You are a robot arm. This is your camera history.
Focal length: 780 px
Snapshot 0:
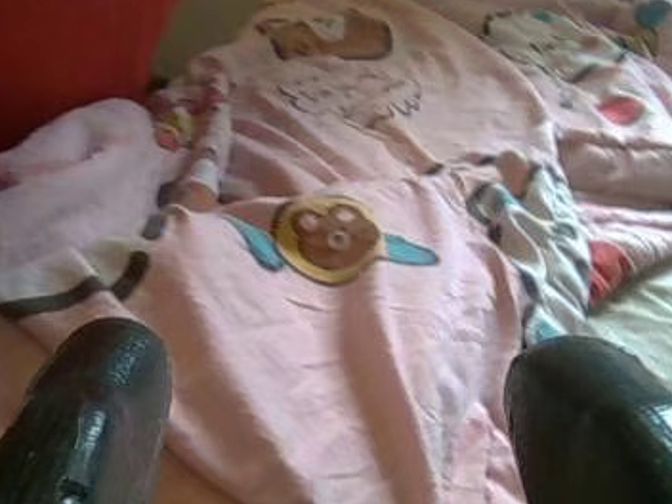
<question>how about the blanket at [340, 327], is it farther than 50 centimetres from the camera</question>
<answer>No</answer>
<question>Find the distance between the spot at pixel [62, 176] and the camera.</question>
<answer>44.8 centimetres</answer>
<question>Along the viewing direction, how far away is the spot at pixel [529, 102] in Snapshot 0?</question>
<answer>85.0 centimetres</answer>
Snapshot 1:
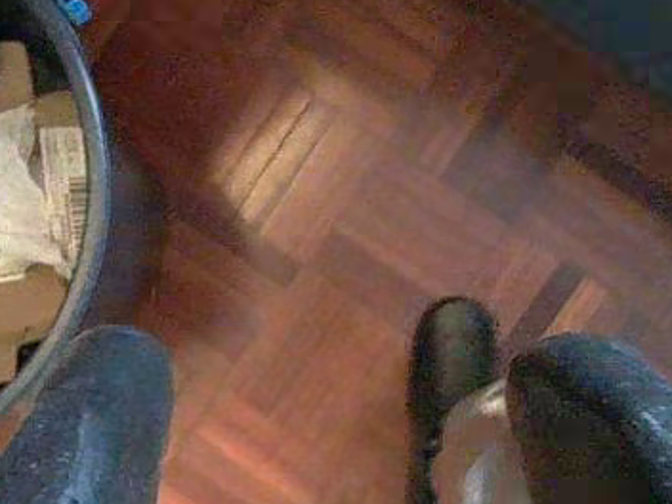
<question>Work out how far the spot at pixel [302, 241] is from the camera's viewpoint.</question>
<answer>64.1 centimetres</answer>
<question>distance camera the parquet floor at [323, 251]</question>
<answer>64.1 centimetres</answer>
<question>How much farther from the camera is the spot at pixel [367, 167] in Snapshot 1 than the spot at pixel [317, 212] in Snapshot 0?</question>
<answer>17.7 centimetres</answer>
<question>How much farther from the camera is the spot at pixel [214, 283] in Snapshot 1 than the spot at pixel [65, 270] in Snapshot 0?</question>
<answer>30.3 centimetres</answer>
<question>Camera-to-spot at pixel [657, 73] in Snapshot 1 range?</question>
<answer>57.9 centimetres</answer>
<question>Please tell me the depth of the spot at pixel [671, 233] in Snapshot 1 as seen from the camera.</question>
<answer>64.7 centimetres</answer>
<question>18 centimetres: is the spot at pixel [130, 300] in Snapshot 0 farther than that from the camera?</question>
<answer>Yes</answer>
